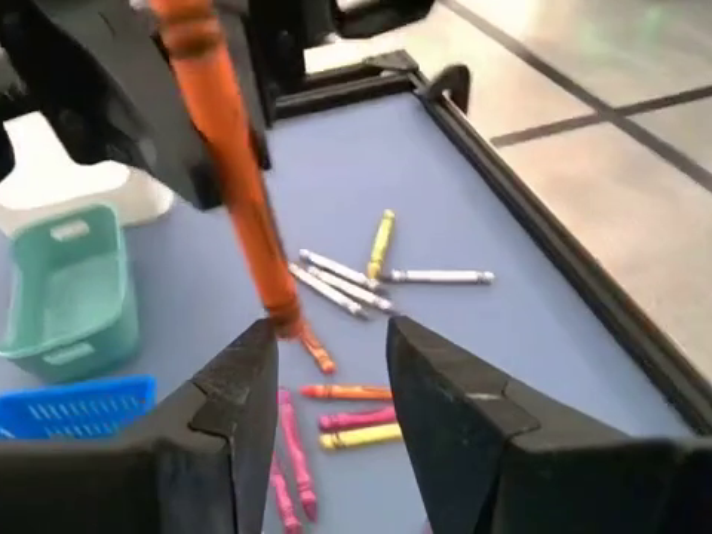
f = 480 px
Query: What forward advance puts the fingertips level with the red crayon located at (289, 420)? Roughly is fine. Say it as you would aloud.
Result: eighteen centimetres
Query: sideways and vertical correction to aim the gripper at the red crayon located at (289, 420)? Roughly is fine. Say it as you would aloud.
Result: one centimetre left, sixteen centimetres down
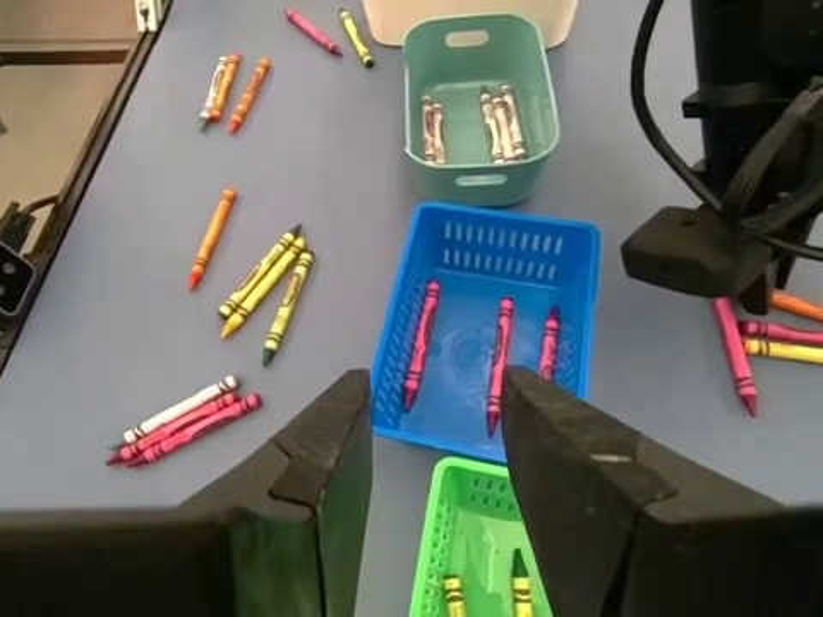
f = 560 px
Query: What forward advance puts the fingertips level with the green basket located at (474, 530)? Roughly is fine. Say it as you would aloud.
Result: fifteen centimetres
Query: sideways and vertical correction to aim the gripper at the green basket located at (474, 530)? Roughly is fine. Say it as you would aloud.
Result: four centimetres right, seventeen centimetres down
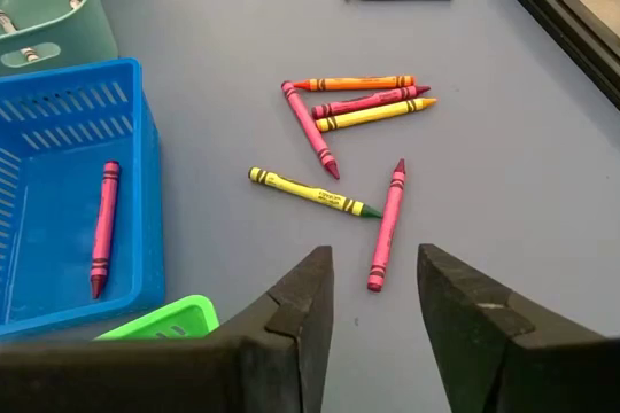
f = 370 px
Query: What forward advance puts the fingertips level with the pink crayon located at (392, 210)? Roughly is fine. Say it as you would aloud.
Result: twelve centimetres
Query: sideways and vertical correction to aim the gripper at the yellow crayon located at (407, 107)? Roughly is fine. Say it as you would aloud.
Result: four centimetres right, three centimetres up
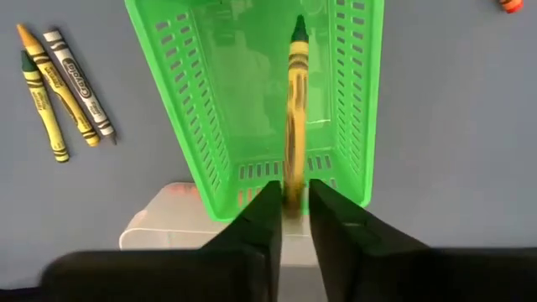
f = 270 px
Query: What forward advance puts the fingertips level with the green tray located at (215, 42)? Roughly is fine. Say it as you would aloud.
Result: ten centimetres
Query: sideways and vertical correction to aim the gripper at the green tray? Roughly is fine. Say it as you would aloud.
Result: five centimetres left, six centimetres up
